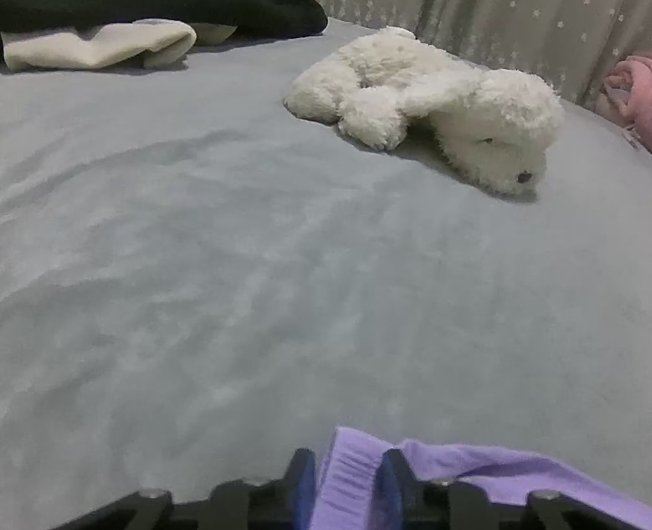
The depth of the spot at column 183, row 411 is 166 mm.
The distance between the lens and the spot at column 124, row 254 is 231 mm.
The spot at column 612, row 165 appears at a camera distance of 712 mm.
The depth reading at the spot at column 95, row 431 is 150 mm.
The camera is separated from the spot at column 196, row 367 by 184 mm.
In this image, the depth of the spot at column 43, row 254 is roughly 217 mm.
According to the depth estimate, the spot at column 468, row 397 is 204 mm from the camera.
